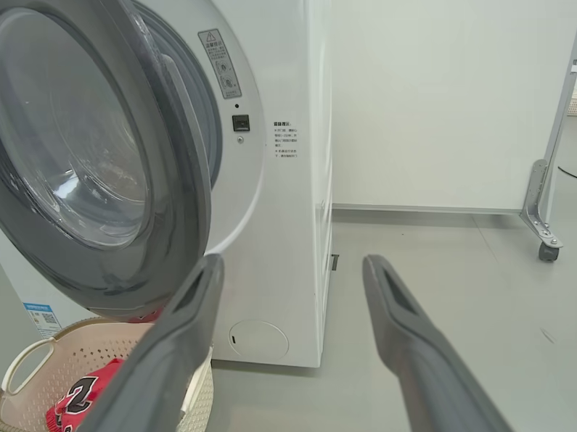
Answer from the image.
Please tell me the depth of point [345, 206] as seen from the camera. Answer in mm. 1153 mm
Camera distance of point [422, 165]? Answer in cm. 106.0 cm
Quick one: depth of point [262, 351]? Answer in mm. 616 mm
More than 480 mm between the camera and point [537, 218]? yes
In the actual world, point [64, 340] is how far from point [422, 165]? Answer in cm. 97.7 cm
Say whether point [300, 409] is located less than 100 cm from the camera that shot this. yes
